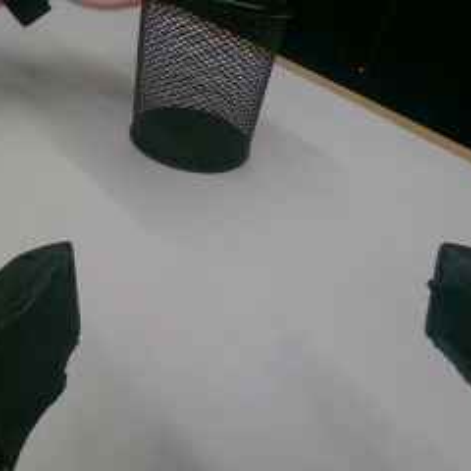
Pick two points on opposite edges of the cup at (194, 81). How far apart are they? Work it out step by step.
Actual span ≈ 7.6 cm
Opposite edges: (136, 77), (265, 88)
Span in pixels = √((265 − 136)² + (88 − 77)²) = 129 px
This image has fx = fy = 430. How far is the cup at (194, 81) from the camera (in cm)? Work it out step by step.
Depth = focal length × actual span ÷ span in pixels = 430 × 7.6 ÷ 129 = 25.3 cm
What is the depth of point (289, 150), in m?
0.320
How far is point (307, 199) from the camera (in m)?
0.270
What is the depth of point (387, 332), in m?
0.191
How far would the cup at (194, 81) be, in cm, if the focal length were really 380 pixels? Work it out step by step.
Depth = focal length × actual span ÷ span in pixels = 380 × 7.6 ÷ 129 = 22.4 cm
